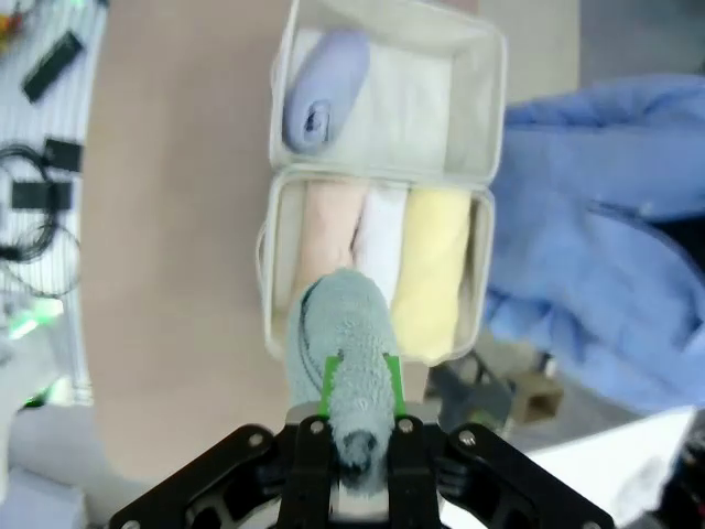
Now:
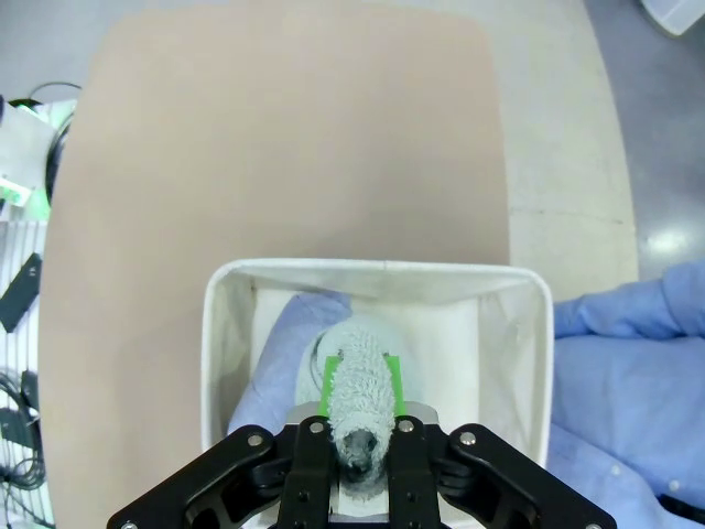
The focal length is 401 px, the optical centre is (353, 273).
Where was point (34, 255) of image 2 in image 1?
[69, 31]
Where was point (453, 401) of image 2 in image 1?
[431, 126]
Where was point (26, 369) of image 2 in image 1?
[48, 134]
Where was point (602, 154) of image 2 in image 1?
[560, 29]
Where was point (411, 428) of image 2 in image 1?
on the gripper
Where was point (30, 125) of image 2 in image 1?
out of view
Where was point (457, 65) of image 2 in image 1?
out of view
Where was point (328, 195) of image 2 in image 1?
out of view
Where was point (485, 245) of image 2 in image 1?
hidden
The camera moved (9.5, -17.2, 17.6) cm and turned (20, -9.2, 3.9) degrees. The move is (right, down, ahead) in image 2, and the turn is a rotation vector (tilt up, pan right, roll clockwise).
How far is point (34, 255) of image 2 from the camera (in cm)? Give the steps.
Same point in image 1: (69, 31)
Lens distortion: too large to triangulate
Depth ~ 53.9 cm
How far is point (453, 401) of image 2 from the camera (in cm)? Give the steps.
Same point in image 1: (431, 126)
Lens distortion: too large to triangulate
Depth ~ 42.2 cm
